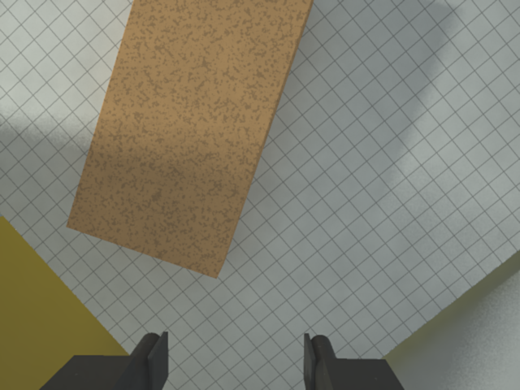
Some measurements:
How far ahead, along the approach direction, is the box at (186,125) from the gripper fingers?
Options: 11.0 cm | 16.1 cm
16.1 cm

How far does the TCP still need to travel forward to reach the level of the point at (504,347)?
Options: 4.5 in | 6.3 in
6.3 in

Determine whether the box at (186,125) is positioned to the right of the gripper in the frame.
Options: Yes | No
No

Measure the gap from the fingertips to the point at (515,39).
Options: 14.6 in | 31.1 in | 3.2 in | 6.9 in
14.6 in

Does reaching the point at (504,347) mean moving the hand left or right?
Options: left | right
right

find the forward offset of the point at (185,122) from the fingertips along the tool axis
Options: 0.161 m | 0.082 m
0.161 m

